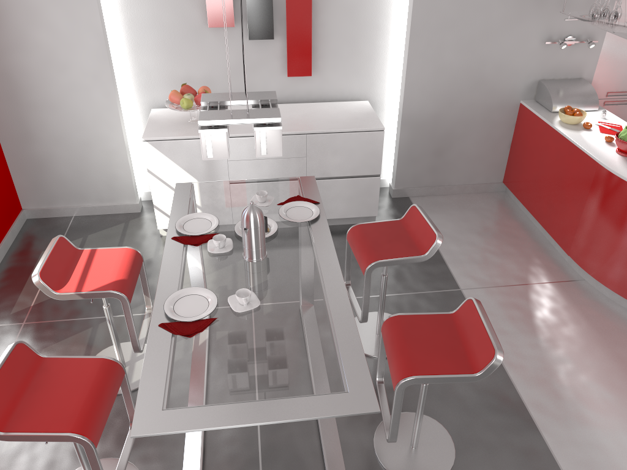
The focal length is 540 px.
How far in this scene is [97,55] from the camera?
13.2 feet

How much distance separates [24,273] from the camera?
13.2 feet

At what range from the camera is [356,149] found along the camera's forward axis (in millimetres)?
4193

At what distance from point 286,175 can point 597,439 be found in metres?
2.68

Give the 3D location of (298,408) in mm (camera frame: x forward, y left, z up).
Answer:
(1786, 49, -571)

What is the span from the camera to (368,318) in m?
3.61

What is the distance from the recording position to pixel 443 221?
4675 mm

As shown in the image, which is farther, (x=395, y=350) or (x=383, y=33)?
(x=383, y=33)

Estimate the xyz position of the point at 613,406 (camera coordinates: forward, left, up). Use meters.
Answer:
(3.04, -1.68, -0.96)

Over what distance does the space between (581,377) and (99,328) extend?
9.87ft

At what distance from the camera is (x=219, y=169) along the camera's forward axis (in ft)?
13.6

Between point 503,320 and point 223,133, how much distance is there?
2.47m

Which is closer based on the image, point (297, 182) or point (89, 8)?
point (297, 182)

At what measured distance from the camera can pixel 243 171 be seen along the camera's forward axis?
13.7 ft

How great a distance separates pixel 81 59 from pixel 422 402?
11.1 ft

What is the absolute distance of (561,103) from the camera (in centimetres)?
440

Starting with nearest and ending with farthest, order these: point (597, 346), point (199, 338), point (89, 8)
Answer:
point (199, 338)
point (597, 346)
point (89, 8)

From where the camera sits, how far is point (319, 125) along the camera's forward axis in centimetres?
416

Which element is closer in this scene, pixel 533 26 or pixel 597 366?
pixel 597 366

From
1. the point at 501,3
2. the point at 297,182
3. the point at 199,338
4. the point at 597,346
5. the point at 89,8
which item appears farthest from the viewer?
the point at 501,3

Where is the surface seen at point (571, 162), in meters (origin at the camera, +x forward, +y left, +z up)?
(3.98, -1.89, 0.53)

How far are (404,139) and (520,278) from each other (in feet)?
5.07

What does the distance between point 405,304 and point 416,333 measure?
1310 mm
